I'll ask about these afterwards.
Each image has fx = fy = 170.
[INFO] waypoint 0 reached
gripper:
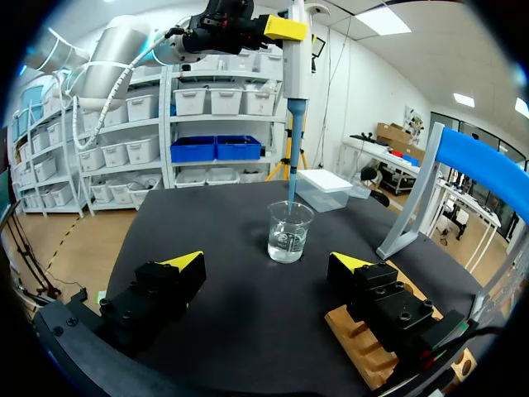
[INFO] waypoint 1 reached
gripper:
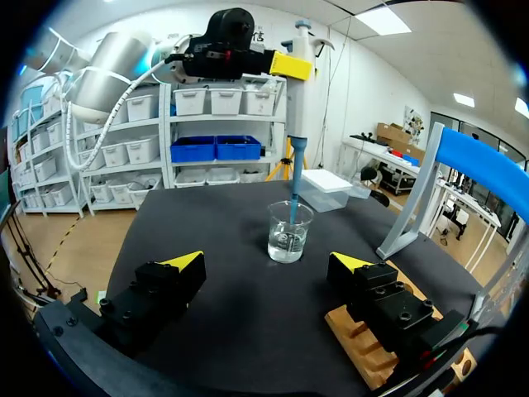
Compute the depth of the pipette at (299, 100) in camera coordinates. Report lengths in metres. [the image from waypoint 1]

0.17 m

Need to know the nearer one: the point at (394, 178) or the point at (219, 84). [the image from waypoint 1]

the point at (219, 84)

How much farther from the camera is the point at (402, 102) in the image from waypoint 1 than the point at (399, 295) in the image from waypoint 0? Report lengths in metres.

2.60 m

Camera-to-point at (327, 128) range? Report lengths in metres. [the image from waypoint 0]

2.38 m

